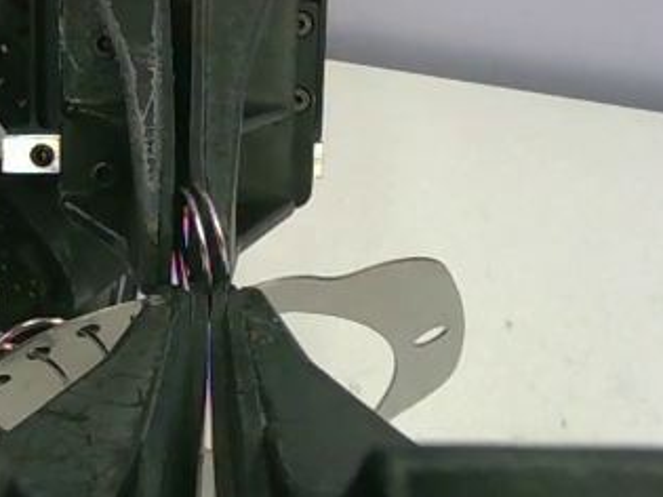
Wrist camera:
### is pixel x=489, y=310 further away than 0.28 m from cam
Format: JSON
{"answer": true}

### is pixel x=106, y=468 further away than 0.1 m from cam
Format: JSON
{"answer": false}

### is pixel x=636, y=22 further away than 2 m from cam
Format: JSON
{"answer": false}

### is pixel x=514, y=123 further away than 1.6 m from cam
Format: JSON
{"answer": false}

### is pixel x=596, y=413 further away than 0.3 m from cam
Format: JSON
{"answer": true}

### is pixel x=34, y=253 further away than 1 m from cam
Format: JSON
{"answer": false}

